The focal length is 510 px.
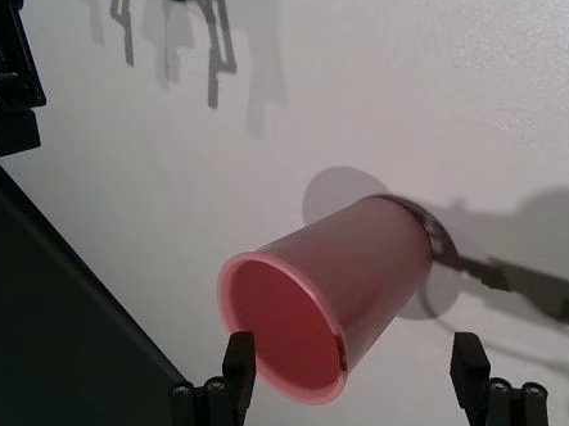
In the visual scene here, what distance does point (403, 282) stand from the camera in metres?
0.21

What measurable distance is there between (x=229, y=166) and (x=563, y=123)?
197 millimetres

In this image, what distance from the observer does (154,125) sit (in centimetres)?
35.8

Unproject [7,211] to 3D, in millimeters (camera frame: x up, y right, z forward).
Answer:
(5, -681, 1295)

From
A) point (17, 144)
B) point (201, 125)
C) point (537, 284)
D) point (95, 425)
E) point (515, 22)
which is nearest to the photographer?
point (515, 22)

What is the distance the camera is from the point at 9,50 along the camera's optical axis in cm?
20.5

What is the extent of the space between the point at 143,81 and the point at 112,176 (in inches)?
4.43

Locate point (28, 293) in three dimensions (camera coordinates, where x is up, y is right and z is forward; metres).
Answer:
(-0.170, -0.539, 1.109)

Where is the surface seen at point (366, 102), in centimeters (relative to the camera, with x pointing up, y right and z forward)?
(5.1, 3.8, 22.9)

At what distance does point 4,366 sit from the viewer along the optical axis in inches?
38.20

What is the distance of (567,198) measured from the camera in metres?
0.18

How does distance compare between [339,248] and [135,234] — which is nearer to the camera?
[339,248]

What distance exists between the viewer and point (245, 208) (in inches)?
12.67

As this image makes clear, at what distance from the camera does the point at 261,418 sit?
41.2cm

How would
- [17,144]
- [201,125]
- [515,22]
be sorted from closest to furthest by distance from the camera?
1. [515,22]
2. [17,144]
3. [201,125]

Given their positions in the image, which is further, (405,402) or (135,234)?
(135,234)

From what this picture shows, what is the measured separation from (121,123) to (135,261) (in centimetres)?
13.2

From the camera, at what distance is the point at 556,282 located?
0.20 m

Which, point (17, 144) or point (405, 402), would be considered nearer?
point (17, 144)

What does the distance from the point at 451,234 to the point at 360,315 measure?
70 mm

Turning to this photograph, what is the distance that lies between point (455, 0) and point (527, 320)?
0.450ft

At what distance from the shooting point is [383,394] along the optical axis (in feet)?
0.97

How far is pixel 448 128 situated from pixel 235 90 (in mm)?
131
